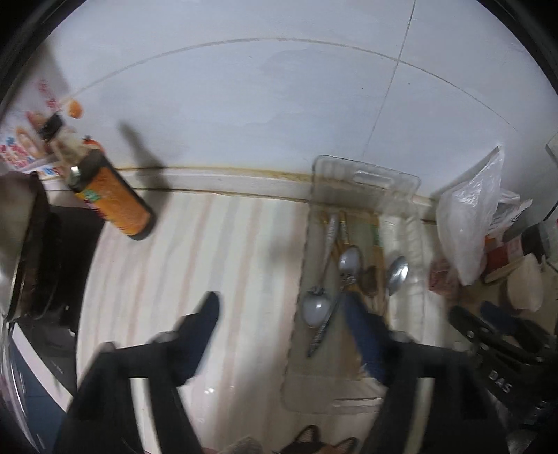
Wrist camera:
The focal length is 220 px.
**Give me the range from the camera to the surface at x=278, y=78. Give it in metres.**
About 0.162 metres

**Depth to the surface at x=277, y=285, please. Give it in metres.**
About 0.281 metres

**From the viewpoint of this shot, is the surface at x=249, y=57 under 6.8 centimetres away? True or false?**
False

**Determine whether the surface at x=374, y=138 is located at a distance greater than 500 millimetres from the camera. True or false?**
False

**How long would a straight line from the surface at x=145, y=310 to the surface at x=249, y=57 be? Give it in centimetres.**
About 34.5 centimetres

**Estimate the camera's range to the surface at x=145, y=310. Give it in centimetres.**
About 26.1 centimetres

